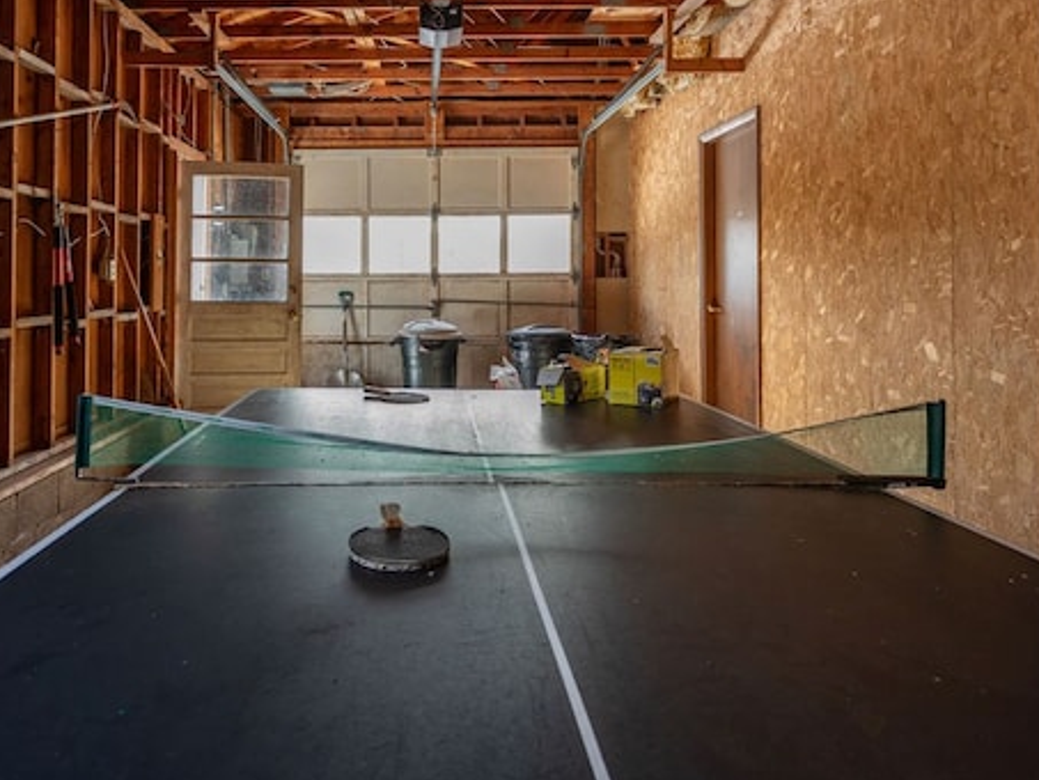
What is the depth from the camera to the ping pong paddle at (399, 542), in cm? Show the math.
Edges: (347, 540), (450, 540)
Real span parallel to the image plane: about 17.2 cm
Apparent span = 450 - 347 = 103 px
Focal length: about 780 px
Distance from the camera = focal length * real span / apparent span = 780 * 17.2 / 103 = 130.3 cm
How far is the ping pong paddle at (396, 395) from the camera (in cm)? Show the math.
Edges: (362, 392), (429, 400)
Real span parallel to the image plane: about 29.0 cm
Apparent span = sqrt((429 - 362)^2 + (400 - 392)^2) = 67 px
Distance from the camera = focal length * real span / apparent span = 780 * 29.0 / 67 = 337.6 cm
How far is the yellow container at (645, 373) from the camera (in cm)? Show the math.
Edges: (606, 377), (676, 378)
Real span parallel to the image plane: about 27.0 cm
Apparent span = sqrt((676 - 606)^2 + (378 - 377)^2) = 70 px
Distance from the camera = focal length * real span / apparent span = 780 * 27.0 / 70 = 300.9 cm
